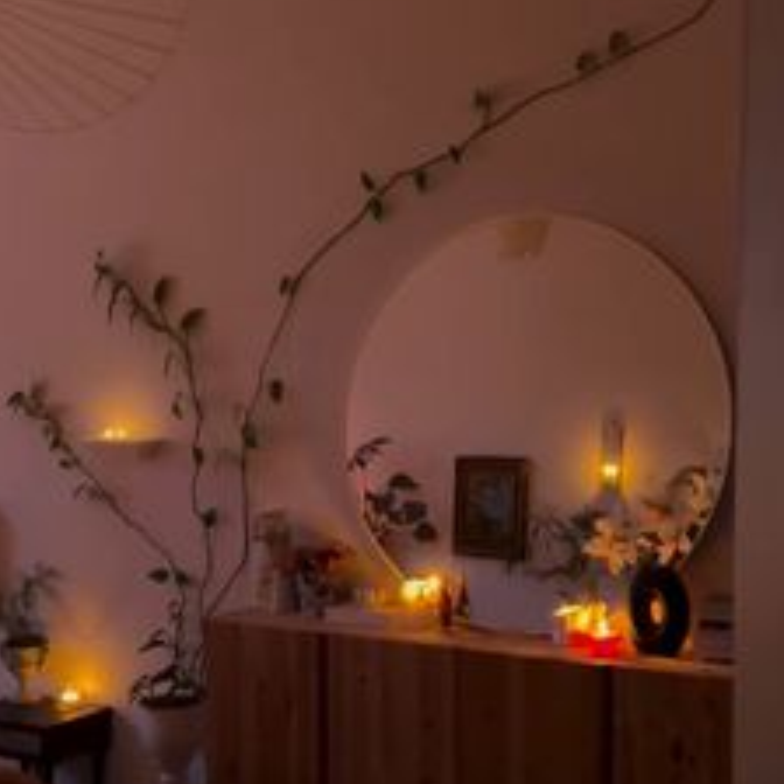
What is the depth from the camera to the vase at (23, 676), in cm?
418.6
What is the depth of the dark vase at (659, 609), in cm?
298.6
